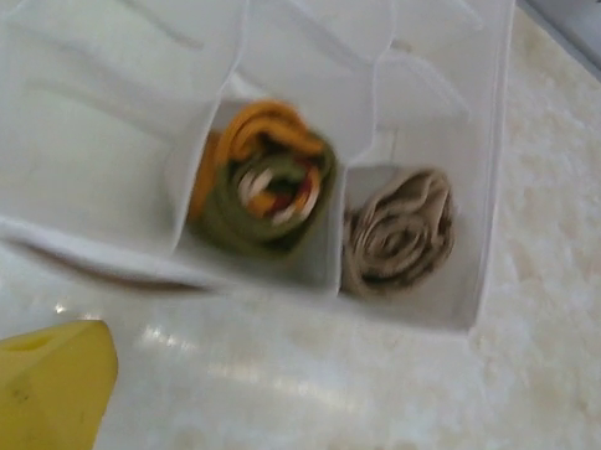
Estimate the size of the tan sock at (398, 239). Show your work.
Physical size ≈ 5.6 cm
Edges: (398, 180), (398, 290)
Size in pixels = 290 - 180 = 110 px
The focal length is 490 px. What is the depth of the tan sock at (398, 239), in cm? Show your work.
Distance from the camera = focal length × physical size / size in pixels = 490 × 5.6 / 110 = 24.9 cm
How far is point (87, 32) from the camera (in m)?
0.264
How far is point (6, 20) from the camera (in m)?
0.246
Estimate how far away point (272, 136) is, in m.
0.212
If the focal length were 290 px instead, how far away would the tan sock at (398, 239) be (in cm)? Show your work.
Distance from the camera = focal length × physical size / size in pixels = 290 × 5.6 / 110 = 14.8 cm
